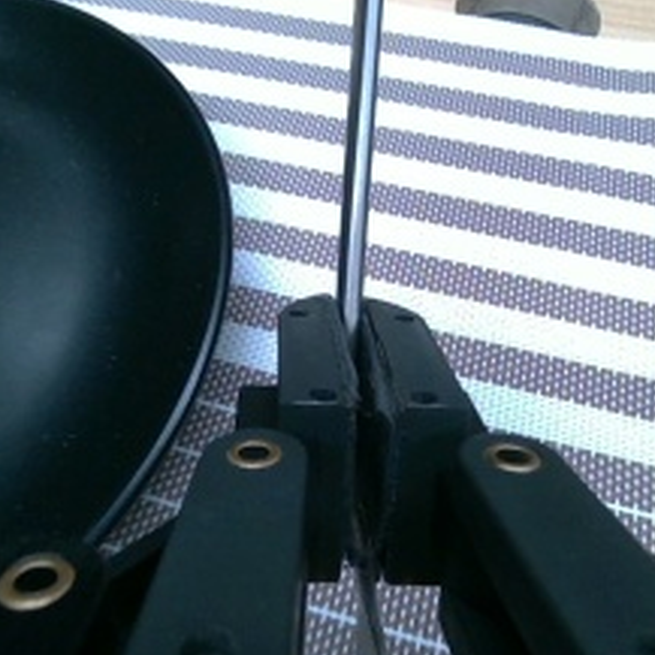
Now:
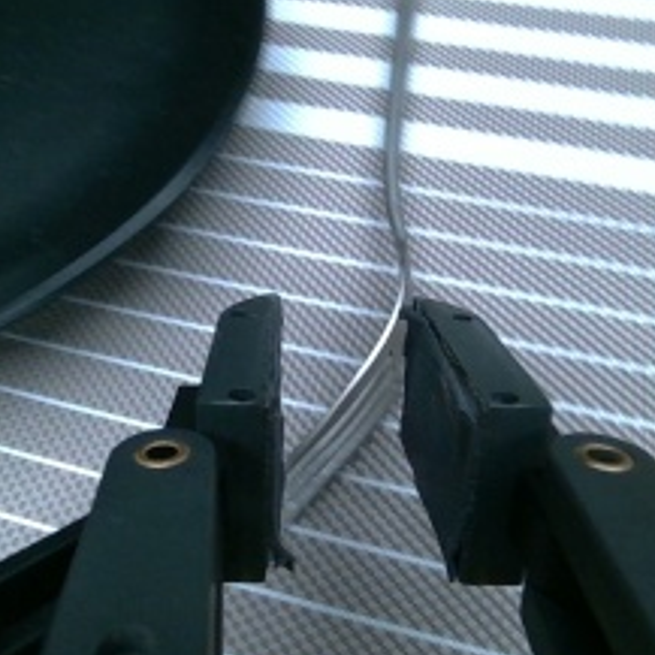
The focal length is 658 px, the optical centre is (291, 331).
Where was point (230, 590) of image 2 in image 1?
out of view
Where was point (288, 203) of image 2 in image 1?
hidden
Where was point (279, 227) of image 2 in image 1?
hidden
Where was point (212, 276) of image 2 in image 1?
hidden
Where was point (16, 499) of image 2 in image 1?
out of view
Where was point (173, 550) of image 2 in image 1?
on the gripper
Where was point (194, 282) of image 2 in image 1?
hidden
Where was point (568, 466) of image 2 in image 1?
on the gripper
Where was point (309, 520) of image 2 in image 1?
out of view
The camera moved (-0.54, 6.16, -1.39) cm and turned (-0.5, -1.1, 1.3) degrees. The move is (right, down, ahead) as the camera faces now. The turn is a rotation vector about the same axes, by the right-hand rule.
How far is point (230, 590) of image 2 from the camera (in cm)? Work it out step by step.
Same point in image 1: out of view, so can't triangulate
Estimated depth ~ 12.4 cm
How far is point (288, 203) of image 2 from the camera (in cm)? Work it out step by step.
Same point in image 1: hidden, so can't triangulate
Estimated depth ~ 16.6 cm
